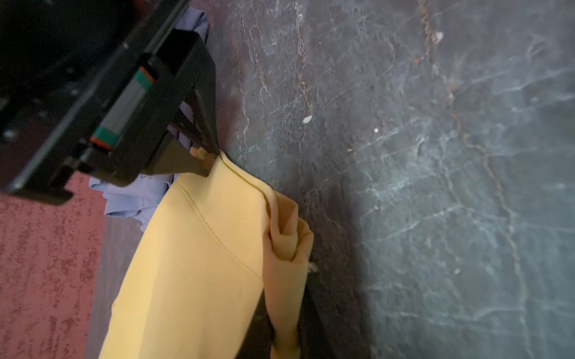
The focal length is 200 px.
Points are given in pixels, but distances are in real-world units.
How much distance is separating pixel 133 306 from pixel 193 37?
21.8 centimetres

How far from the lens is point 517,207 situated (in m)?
0.06

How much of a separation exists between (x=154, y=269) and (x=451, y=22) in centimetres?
24.8

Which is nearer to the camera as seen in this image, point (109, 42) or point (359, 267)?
point (109, 42)

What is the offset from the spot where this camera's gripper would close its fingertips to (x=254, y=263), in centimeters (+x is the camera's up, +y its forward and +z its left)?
(0.2, 2.7, 1.9)

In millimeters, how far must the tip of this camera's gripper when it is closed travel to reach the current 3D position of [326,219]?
38

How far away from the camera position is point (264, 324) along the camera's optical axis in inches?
2.74

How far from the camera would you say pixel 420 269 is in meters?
0.08

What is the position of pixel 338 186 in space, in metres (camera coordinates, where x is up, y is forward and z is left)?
(-0.004, 0.101, -0.027)

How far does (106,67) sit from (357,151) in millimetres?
101

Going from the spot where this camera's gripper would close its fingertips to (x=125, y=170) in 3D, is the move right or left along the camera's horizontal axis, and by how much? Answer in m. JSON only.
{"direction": "left", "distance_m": 0.062}

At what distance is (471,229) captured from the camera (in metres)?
0.07

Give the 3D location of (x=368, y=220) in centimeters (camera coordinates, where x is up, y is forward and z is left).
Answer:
(-1.8, 9.0, -3.7)

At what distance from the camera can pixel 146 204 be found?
215mm

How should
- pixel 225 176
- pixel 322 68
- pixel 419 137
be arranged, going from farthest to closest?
1. pixel 225 176
2. pixel 322 68
3. pixel 419 137

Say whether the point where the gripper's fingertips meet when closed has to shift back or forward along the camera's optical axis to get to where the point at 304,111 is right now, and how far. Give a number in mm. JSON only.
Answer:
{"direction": "forward", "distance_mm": 26}

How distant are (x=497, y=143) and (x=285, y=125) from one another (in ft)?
0.32

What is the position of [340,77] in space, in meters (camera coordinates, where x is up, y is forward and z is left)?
(0.051, 0.109, -0.030)

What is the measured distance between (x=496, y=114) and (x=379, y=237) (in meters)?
0.06

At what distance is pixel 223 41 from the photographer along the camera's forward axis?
19.5 centimetres

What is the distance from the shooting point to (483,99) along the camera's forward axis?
0.236 ft

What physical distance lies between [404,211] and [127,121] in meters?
0.11

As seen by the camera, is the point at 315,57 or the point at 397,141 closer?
the point at 397,141

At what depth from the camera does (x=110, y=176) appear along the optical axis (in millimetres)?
75

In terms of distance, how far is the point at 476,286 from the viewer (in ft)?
0.22

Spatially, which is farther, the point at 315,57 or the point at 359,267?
the point at 315,57

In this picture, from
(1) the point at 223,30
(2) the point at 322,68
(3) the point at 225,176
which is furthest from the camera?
(1) the point at 223,30
